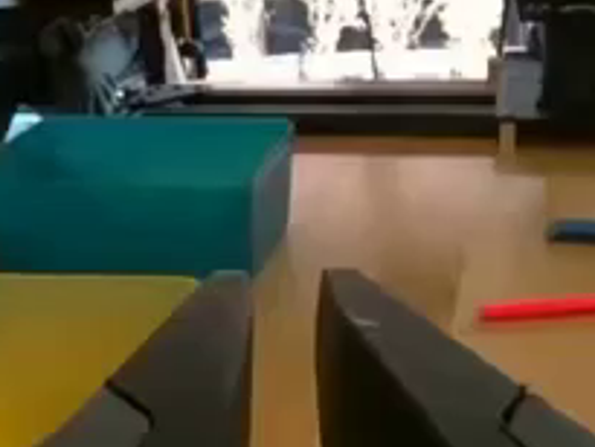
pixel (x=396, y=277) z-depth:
56cm
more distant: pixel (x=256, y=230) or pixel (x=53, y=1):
pixel (x=53, y=1)
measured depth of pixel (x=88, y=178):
67cm
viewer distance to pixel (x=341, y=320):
9cm
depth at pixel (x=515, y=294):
53cm
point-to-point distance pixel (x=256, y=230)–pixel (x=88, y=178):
18cm
